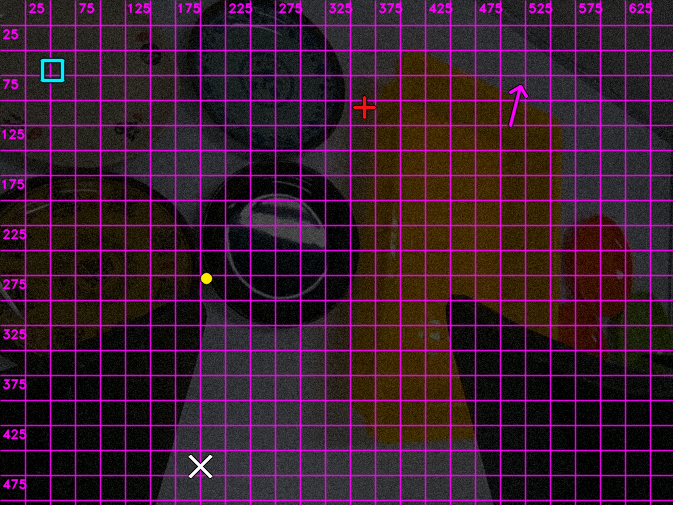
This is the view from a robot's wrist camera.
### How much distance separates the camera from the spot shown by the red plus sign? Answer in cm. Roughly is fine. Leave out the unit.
44

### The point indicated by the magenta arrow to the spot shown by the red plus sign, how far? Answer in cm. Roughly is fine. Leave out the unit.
27

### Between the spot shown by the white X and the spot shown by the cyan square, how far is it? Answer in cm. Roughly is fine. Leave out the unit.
33

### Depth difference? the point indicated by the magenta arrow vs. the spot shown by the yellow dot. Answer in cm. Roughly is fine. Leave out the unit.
22

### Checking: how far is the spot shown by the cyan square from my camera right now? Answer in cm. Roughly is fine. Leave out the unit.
31

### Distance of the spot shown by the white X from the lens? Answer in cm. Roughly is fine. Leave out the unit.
33

